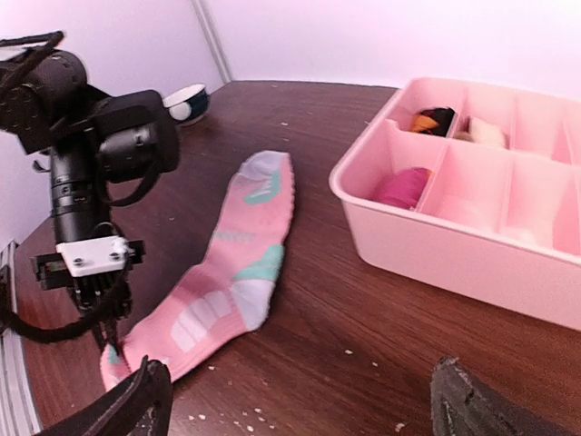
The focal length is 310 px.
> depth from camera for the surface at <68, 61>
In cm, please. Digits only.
18.7
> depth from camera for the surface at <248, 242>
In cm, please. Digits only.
30.7
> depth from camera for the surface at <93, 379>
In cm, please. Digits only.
22.9
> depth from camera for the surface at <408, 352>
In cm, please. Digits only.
19.3
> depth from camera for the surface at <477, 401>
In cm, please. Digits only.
6.1
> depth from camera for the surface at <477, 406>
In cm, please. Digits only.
6.1
